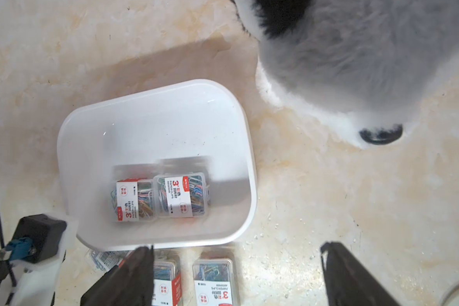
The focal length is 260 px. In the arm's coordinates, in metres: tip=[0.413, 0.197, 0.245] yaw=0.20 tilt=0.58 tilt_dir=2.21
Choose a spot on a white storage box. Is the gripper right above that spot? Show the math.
White storage box: pixel (172, 129)
Spot straight below the gripper: (289, 173)
Gap right in the image ≈ -0.154 m
Gap up in the image ≈ 0.050 m
Image right, in the arm's axes = (cos(yaw), sin(yaw)) = (cos(0.20), sin(0.20)) = (0.980, 0.199)
Image up, in the arm's axes = (-sin(yaw), cos(yaw)) = (-0.199, 0.980)
Move = gap right × image right + gap up × image up = -0.154 × (0.980, 0.199) + 0.050 × (-0.199, 0.980) = (-0.161, 0.018) m
Target = tip + move = (0.413, 0.197) + (-0.161, 0.018) = (0.252, 0.215) m
Distance to move = √((-0.161)² + 0.018²) = 0.162 m
Lined up (within 0.02 m)? 0.162 ≥ 0.02, so no
